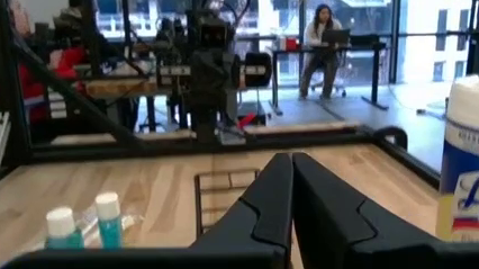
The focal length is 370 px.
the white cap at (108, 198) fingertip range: 324 millimetres
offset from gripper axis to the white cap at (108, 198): left: 169 millimetres, down: 162 millimetres
